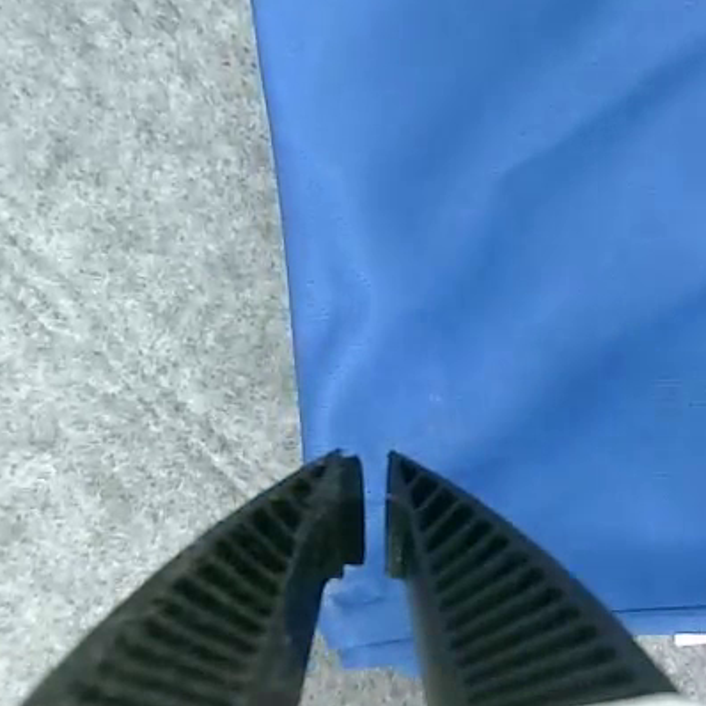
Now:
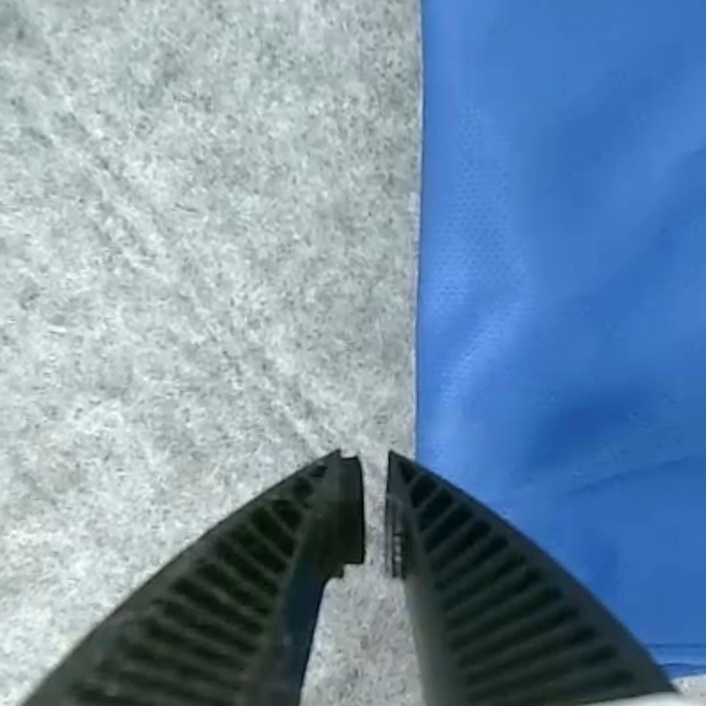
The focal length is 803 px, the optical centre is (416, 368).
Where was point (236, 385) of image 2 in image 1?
[154, 428]
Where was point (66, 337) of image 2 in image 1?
out of view
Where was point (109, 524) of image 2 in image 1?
[52, 570]
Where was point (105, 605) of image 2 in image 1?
[59, 647]
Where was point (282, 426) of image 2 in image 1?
[200, 461]
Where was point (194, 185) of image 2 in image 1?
[94, 251]
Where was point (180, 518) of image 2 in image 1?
[116, 558]
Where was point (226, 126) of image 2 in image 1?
[116, 197]
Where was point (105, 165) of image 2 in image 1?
[14, 242]
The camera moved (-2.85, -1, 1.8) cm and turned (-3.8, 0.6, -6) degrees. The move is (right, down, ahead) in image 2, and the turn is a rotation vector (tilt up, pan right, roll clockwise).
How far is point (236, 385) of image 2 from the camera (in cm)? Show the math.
Match in image 1: (154, 428)
Lens distortion: small
Corrected for the turn = (154, 428) rotated by (3.8, -0.6, 6) degrees = (143, 347)
Parallax in x = 143 - 236 = -93 px
Pixels from centre = 143 - 416 = -273 px
Depth = (focal length * move right - pixels from centre * move ahead) / parallax = (803 * (-2.85) - (-273) * 1.8) / (-93) = (-2288.55 - (-491.4)) / (-93) = -1797.15 / (-93) = 19.3 cm
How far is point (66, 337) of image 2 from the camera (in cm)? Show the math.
Match in image 1: out of view, so can't triangulate
Estimated depth ≈ 19.3 cm
